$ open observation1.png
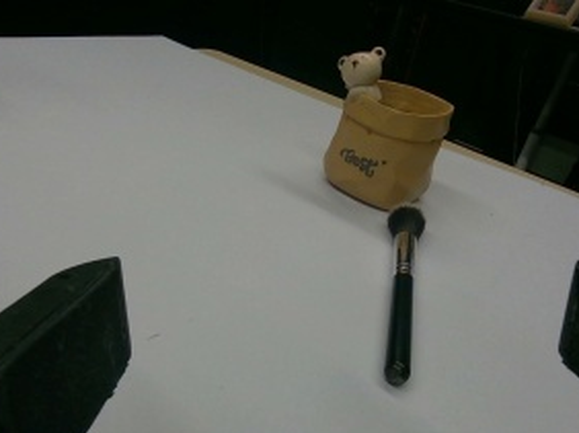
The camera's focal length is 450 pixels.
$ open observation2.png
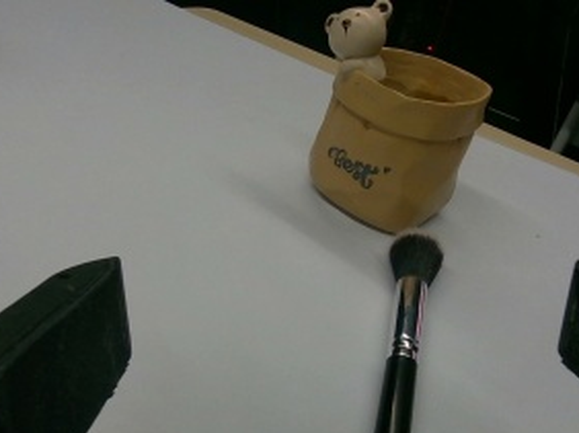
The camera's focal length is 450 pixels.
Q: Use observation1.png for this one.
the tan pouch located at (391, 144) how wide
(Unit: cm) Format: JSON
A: {"value_cm": 7.2}
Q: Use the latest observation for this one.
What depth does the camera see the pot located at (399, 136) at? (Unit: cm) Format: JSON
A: {"value_cm": 21.0}
